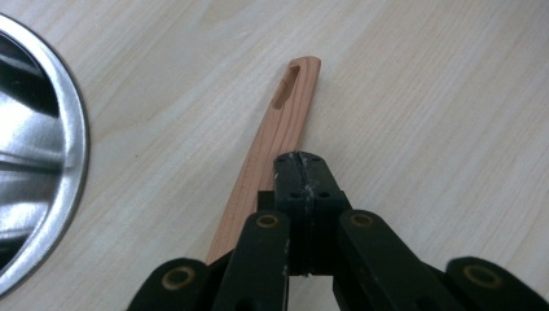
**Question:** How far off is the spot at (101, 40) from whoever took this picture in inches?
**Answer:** 5.4 inches

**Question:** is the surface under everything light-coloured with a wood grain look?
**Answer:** Yes, it's a pale surface with wood grain.

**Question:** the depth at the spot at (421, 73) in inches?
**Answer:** 5.5 inches

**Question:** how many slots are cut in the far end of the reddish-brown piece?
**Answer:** just one

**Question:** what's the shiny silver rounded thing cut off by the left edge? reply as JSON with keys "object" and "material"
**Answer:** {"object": "bowl or pan", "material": "metal"}

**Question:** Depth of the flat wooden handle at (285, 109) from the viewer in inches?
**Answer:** 4.5 inches

